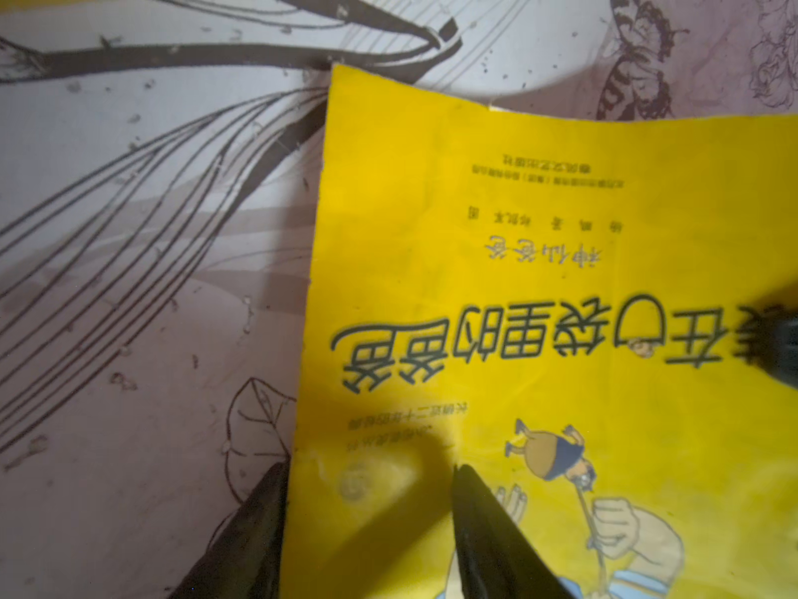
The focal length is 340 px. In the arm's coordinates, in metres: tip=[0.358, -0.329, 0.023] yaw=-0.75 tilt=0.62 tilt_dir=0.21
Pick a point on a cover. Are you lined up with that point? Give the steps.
Cover: at (585, 260)
Going straight down, the gripper lands at: (368, 487)
Gap right in the picture ~ 0.064 m
Gap up in the picture ~ 0.060 m
Picture right, in the arm's axes = (cos(yaw), sin(yaw)) = (cos(-0.75), sin(-0.75)) = (0.732, -0.682)
Picture up, in the arm's axes = (-sin(yaw), cos(yaw)) = (0.682, 0.732)
Move = gap right * picture right + gap up * picture up = 0.064 * (0.732, -0.682) + 0.060 * (0.682, 0.732) = (0.088, 0.000) m
Goal = tip + move = (0.358, -0.329) + (0.088, 0.000) = (0.446, -0.329) m
Length of the move = sqrt(0.088**2 + 0.000**2) = 0.088 m
Lined up (within 0.02 m)? 0.088 >= 0.02, so no
